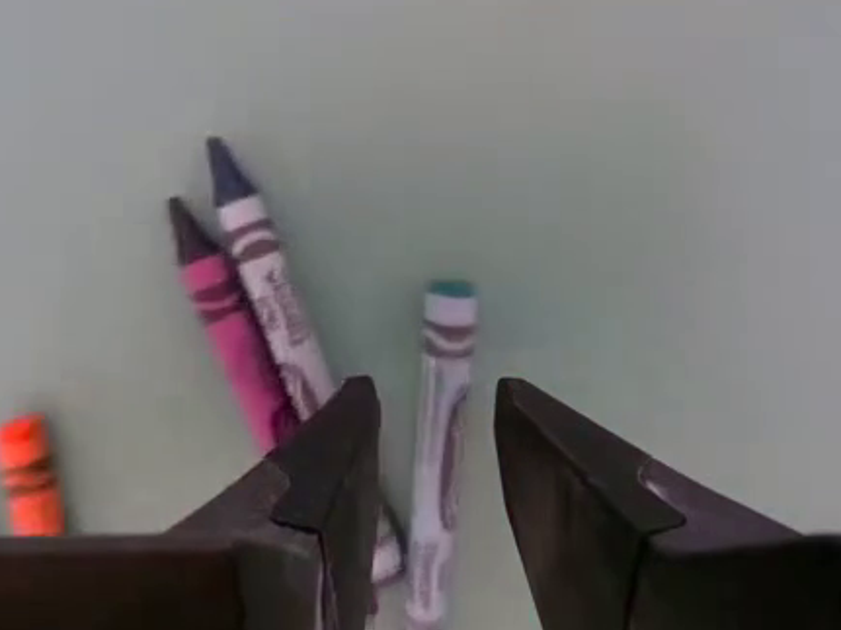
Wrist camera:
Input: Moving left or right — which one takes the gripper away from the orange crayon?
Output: Right.
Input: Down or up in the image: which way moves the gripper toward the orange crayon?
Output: Down.
